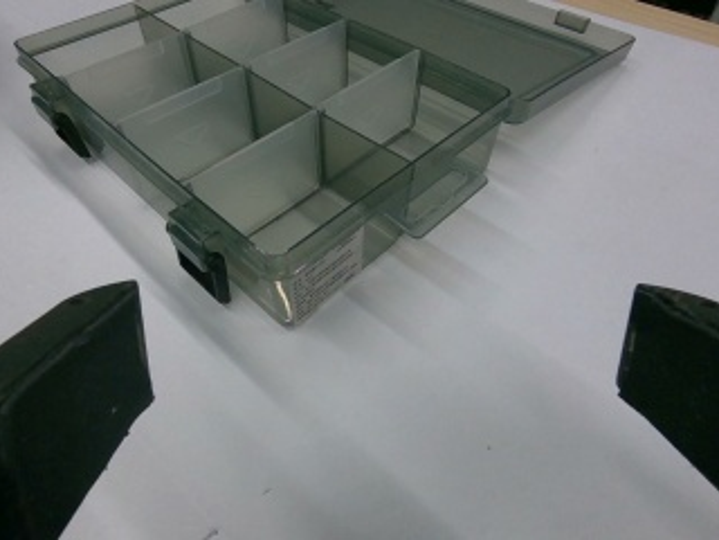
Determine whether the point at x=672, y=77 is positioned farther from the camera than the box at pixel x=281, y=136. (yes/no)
Yes
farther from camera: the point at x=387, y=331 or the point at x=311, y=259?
The point at x=387, y=331
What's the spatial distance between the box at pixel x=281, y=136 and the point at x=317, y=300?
64 millimeters
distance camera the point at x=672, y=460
151 millimeters
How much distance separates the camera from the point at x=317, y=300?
176 millimeters
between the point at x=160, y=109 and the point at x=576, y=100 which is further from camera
The point at x=576, y=100
